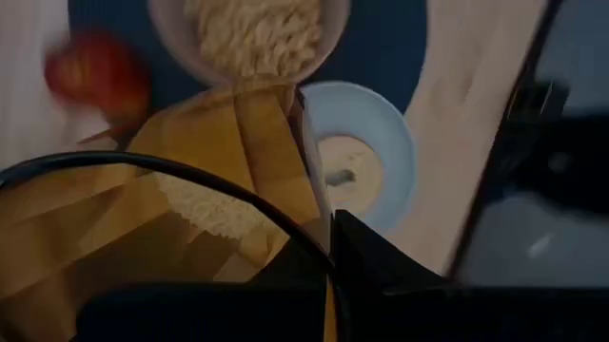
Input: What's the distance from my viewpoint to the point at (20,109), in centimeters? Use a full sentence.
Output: In this image, the depth of the point at (20,109) is roughly 31.0 centimeters.
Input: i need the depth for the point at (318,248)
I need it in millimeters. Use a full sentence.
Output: The camera is separated from the point at (318,248) by 76 millimeters.
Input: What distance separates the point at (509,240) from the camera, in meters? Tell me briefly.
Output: The depth of the point at (509,240) is 0.420 meters.
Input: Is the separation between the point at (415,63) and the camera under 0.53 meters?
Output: yes
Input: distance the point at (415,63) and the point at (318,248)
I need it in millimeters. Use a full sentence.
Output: A straight line from the point at (415,63) to the point at (318,248) would be 343 millimeters long.
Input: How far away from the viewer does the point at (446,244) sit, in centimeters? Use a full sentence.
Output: The point at (446,244) lies at roughly 40.8 centimeters from the camera.
